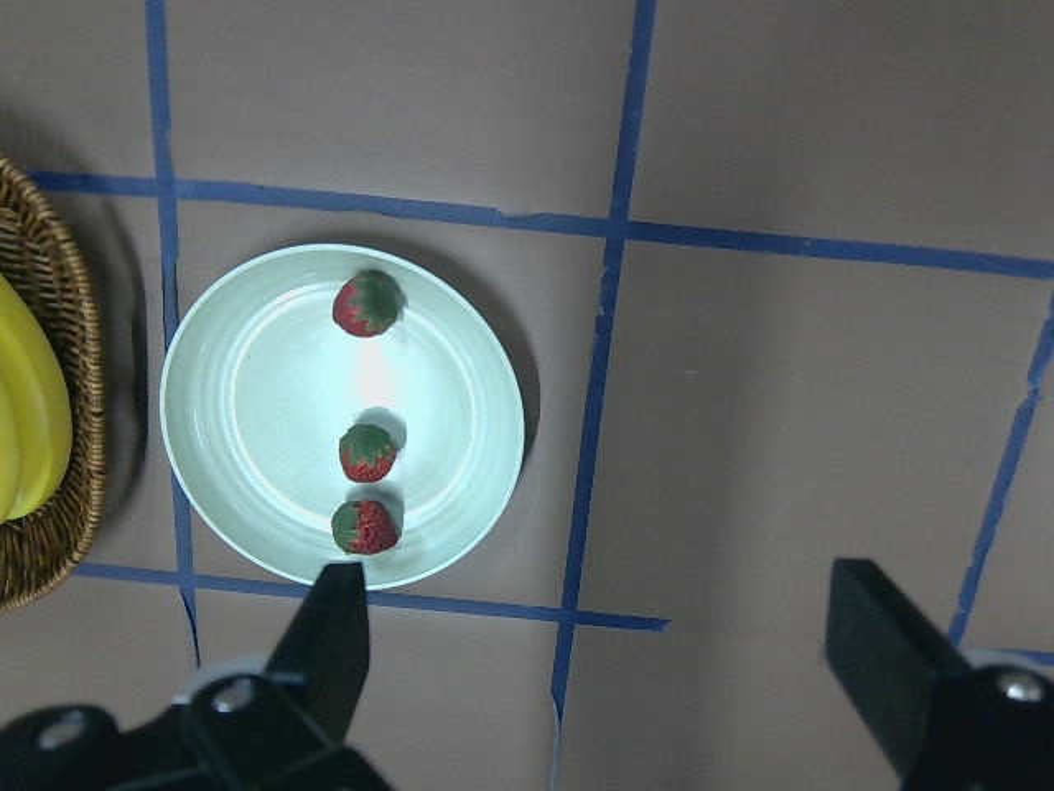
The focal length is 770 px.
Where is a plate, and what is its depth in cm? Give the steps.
Pixel: (264, 412)
Endpoints: (160, 416), (524, 416)
Apparent size = 524 - 160 = 364 px
True size ≈ 19.9 cm
Depth = focal length * true size / apparent size = 770 * 19.9 / 364 = 42.1 cm
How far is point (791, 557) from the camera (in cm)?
46.1
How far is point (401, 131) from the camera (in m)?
0.393
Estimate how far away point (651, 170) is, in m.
0.394
